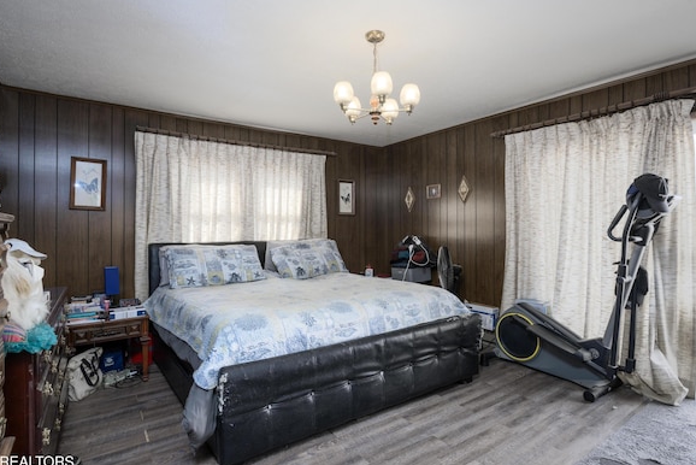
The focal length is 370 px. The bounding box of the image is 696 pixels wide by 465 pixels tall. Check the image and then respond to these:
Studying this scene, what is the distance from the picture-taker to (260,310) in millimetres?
2398

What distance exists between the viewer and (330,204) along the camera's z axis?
5290 mm

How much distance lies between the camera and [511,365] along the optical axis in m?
3.57

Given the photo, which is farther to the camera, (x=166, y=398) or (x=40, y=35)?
(x=166, y=398)

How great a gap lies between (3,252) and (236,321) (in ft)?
3.90

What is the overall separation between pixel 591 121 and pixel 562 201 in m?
0.76

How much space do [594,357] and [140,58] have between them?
421cm

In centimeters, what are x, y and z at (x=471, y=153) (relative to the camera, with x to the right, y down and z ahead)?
(149, -96, 449)

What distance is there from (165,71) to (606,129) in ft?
12.4

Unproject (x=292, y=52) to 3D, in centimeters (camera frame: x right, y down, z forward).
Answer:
(-41, -131, 270)

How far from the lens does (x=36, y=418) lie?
60.0 inches

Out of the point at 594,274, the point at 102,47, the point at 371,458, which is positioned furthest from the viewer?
the point at 594,274

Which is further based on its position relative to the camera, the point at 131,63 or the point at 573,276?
the point at 573,276

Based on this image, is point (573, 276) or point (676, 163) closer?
point (676, 163)

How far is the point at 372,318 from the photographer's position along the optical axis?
2.66 m

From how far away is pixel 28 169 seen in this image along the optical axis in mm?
3376

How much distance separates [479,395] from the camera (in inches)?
116

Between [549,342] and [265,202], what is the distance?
11.1ft

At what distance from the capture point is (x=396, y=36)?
248 cm

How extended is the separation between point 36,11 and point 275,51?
1.39m

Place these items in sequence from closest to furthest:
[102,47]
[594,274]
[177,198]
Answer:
[102,47] < [594,274] < [177,198]

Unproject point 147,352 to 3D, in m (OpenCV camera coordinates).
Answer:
(-1.77, 1.06, 3.32)

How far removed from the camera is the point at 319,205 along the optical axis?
5073mm
